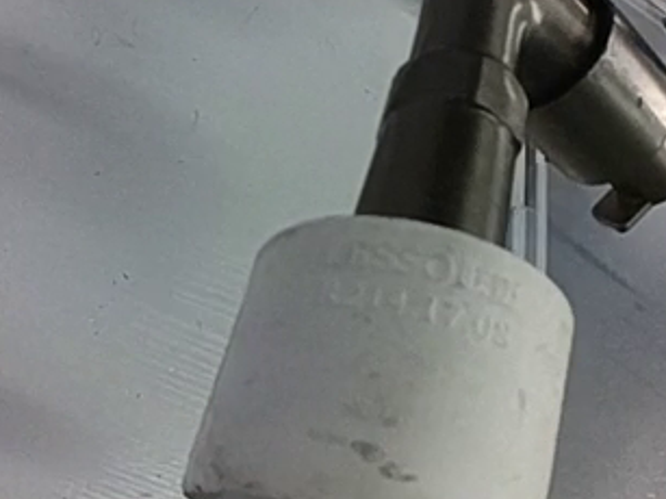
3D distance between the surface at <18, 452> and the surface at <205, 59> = 26 cm
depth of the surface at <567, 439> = 44 cm
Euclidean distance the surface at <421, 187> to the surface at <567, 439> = 41 cm
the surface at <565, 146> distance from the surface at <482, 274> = 6 cm
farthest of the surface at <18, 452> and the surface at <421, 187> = The surface at <18, 452>
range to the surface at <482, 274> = 7 cm
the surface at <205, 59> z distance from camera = 45 cm
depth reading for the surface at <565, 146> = 12 cm
